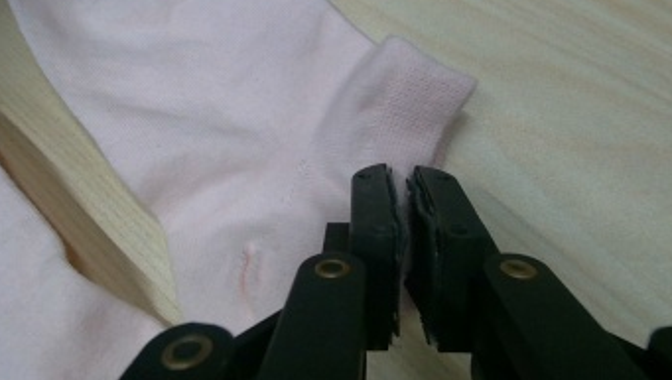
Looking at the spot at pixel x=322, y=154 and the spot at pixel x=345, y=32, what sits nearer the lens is the spot at pixel x=322, y=154.
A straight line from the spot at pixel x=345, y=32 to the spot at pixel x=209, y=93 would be 1.7 inches long.
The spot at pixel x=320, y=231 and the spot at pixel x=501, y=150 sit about 2.2 inches from each other.
